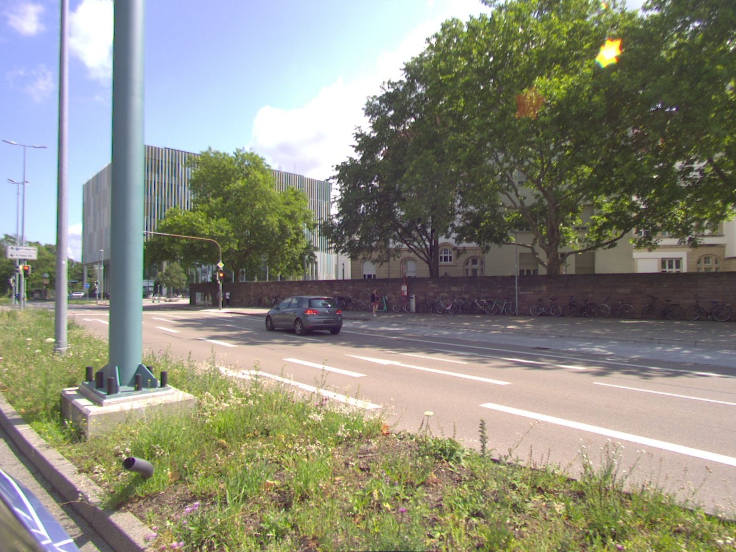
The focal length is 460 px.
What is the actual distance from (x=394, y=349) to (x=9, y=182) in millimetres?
61503

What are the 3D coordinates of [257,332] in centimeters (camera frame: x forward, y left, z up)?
(1953, 463, -232)

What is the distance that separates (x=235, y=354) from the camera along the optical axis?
11956mm

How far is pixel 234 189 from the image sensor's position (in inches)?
1730

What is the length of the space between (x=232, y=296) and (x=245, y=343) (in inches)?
1275

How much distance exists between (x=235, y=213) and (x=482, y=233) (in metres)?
28.4

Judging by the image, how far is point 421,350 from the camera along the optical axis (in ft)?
43.6

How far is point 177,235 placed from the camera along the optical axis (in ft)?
144

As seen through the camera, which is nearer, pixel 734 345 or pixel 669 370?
pixel 669 370

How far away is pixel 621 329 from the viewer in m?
17.5

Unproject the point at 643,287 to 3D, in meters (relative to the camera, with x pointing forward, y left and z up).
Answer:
(21.55, -13.32, -0.54)

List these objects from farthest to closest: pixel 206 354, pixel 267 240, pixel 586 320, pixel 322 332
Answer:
pixel 267 240 > pixel 586 320 > pixel 322 332 > pixel 206 354

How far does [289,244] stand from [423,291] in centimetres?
2528

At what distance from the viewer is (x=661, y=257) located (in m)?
45.4

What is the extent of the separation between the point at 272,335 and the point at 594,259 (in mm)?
25608

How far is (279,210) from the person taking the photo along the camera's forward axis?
4567 centimetres

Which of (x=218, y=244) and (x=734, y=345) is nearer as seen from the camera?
(x=734, y=345)

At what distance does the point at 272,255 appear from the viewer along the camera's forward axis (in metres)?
52.8

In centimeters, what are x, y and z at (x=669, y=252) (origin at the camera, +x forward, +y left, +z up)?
(4532, -3070, 237)

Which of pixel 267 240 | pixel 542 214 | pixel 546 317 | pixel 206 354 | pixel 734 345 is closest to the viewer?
pixel 206 354

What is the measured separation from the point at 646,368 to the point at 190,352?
11.0 metres

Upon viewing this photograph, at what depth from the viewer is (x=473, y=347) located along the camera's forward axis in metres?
14.3

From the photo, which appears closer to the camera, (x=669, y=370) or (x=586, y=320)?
(x=669, y=370)
